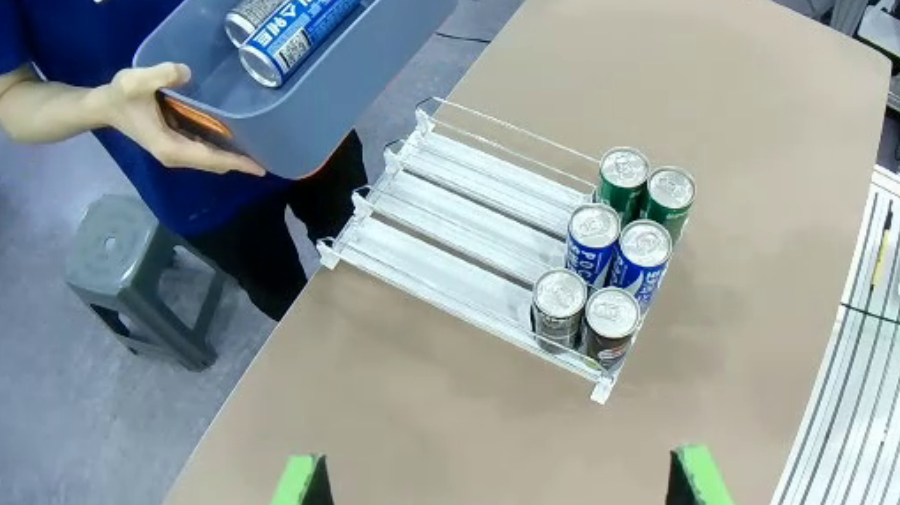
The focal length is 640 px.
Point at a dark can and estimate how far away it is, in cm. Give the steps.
Pixel: (610, 311)
Edge pixels: (586, 318), (632, 337)
Size in pixels = sqrt((632 - 586)^2 + (337 - 318)^2) = 50 px
Physical size: about 4.7 cm
Depth = focal length * physical size / size in pixels = 640 * 4.7 / 50 = 60.2 cm
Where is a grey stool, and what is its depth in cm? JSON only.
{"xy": [119, 258], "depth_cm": 131.6}
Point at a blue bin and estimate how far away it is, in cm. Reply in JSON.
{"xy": [289, 128], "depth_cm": 49.4}
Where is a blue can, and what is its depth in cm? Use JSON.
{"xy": [305, 22], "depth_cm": 54.4}
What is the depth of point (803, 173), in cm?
80.3
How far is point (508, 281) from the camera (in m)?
0.740
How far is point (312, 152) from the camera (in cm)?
53.8
